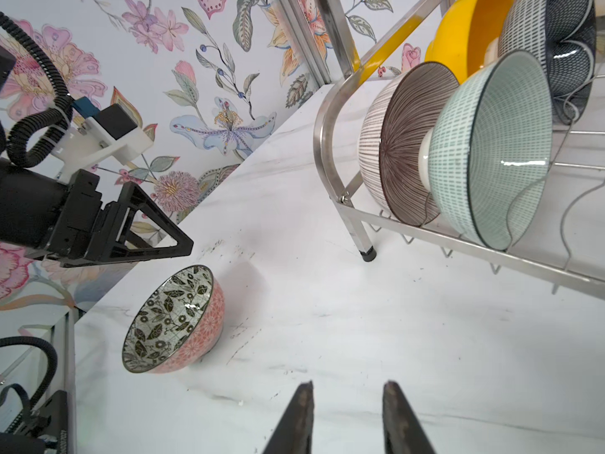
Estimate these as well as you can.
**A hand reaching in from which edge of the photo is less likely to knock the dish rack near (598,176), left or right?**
left

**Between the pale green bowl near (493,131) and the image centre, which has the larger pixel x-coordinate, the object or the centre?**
the object

